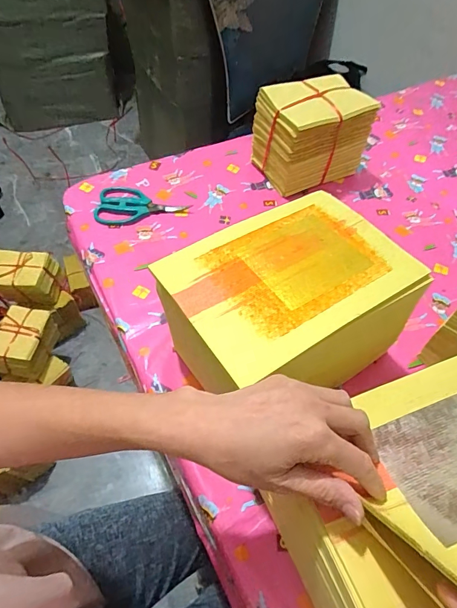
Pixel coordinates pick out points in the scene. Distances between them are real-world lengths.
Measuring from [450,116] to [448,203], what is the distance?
0.280 m

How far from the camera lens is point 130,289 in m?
0.577

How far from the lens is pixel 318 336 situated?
34.3 centimetres

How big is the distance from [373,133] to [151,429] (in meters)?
0.780

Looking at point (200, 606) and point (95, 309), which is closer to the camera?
point (200, 606)

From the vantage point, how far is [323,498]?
0.263 metres

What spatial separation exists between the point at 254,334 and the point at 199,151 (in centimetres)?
50.4

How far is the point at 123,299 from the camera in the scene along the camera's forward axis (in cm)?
57.1

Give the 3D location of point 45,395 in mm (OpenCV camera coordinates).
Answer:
(-139, 70, 310)

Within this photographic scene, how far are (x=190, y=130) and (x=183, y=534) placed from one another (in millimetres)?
1430

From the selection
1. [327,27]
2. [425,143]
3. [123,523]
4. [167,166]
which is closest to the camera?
[123,523]

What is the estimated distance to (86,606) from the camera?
1.384 ft

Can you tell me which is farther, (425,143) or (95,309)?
(95,309)

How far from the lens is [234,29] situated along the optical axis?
1137 millimetres

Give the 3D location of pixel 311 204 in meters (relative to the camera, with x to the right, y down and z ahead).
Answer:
(0.093, -0.111, 0.454)

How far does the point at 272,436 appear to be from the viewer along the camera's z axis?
0.260 m

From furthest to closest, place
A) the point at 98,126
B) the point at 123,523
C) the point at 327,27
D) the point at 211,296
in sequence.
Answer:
the point at 98,126, the point at 327,27, the point at 123,523, the point at 211,296

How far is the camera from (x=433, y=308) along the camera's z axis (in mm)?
574

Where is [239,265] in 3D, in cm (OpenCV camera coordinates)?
(1.0, -3.8, 39.6)

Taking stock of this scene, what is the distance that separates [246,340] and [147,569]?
0.407m

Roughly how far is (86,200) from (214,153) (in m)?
0.240

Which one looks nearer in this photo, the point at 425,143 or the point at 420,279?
the point at 420,279

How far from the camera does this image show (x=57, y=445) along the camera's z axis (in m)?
0.296
